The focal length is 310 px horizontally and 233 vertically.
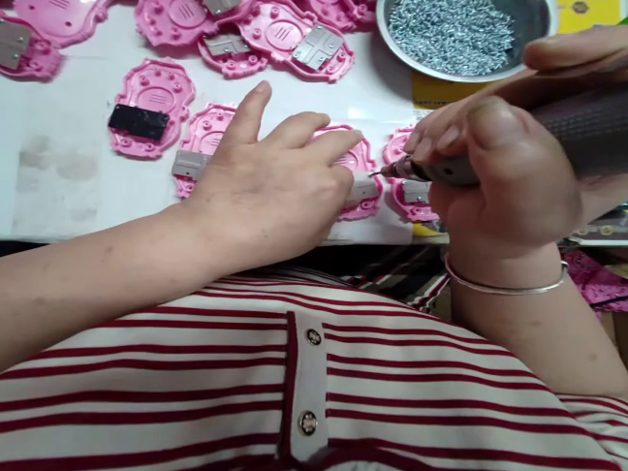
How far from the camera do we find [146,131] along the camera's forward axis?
0.691ft

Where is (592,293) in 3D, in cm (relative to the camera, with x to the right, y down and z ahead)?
(41.9, 10.8, 51.4)

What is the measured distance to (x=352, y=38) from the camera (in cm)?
22.6

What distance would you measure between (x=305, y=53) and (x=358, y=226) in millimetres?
175

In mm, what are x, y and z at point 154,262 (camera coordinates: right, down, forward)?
(-76, 16, 148)

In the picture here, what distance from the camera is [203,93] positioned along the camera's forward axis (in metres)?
0.218

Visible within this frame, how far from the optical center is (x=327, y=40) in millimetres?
208

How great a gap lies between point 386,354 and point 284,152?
0.158m

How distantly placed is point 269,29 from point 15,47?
0.585 ft

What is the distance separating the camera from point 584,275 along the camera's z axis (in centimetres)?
51.0

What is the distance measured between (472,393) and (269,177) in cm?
17.6

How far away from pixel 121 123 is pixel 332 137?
0.156 metres

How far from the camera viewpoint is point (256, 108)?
161 mm

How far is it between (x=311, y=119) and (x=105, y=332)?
6.80 inches

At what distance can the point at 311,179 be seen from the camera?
0.155 meters

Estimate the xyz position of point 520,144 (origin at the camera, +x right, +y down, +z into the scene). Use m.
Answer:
(0.057, -0.034, 0.086)

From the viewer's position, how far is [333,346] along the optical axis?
19.1 cm

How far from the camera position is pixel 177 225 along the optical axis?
5.97 inches
